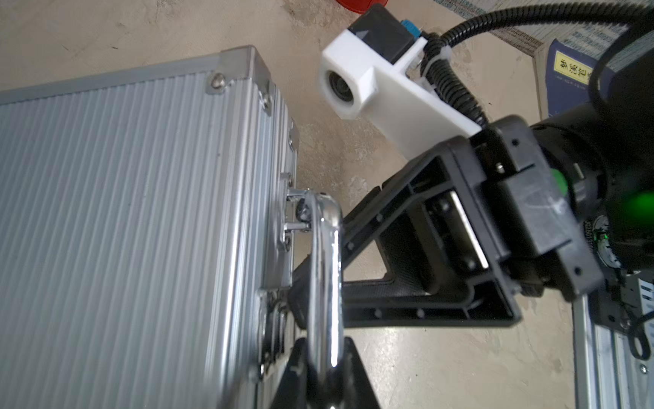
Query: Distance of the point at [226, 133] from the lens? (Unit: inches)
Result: Approximately 3.9 in
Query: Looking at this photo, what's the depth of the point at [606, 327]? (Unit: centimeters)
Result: Approximately 28.9 cm
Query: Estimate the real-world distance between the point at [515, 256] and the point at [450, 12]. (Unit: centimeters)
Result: Approximately 39.9 cm
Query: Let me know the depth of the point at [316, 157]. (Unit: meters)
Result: Approximately 0.253 m
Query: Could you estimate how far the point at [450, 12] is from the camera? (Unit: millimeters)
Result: Approximately 363 mm
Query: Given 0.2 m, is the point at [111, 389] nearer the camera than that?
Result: Yes
